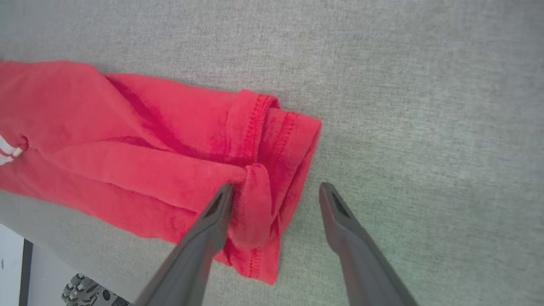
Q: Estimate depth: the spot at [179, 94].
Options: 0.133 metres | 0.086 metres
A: 0.133 metres
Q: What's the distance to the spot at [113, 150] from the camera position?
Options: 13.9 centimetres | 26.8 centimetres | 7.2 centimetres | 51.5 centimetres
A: 13.9 centimetres
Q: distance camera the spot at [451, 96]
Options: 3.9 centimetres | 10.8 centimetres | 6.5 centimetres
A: 10.8 centimetres
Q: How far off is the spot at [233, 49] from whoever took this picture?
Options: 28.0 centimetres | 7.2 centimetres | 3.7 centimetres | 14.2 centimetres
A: 14.2 centimetres
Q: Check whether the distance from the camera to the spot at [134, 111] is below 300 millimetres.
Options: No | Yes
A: Yes
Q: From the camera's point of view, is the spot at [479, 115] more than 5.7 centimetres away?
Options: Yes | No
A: Yes
